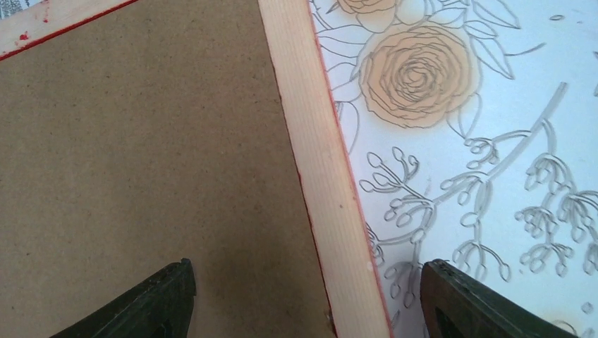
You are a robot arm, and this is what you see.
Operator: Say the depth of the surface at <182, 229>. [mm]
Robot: 128 mm
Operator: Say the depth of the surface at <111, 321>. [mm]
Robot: 59 mm
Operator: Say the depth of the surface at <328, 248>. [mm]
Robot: 118 mm
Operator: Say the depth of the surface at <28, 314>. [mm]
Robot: 137 mm
